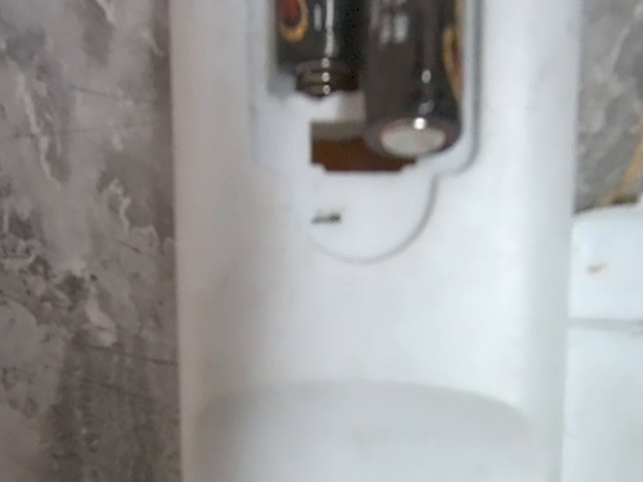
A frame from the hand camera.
From the camera, how far is the point at <140, 359>, in centimetres? Tell me briefly. Somewhere near 10.5 centimetres.
How much distance separates the camera from the point at <386, 218>, in centimetres? Tell me briefly. Close to 7.4 centimetres.
The point at <391, 407>: more than 3.6 centimetres from the lens or not? Write 1 for yes and 0 for no. 1
Judging from the image, how far is the point at <437, 419> from the point at <408, 95>, in centimetres? Tell me briefly. Close to 3.3 centimetres.
How far off is the point at <620, 403> from the point at <424, 462>, in centimetres? Answer in a sentence. That's roughly 3.2 centimetres.
